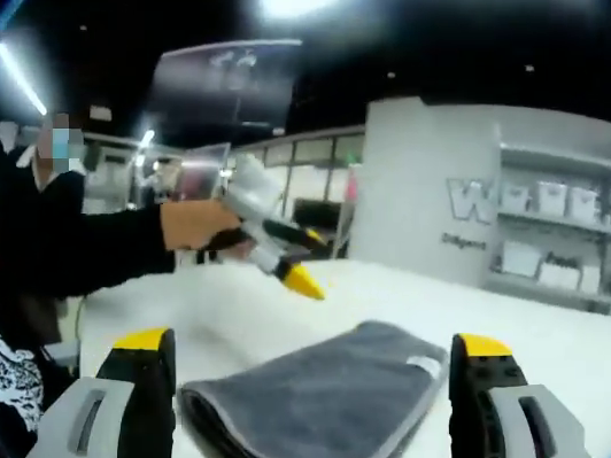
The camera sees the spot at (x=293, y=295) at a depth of 58.5 centimeters.
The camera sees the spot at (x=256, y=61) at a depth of 64.3 centimeters.
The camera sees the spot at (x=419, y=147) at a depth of 255.5 centimeters.
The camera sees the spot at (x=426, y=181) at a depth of 251.5 centimeters.
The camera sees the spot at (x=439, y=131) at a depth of 240.5 centimeters.
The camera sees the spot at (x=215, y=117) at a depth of 68.0 centimeters.
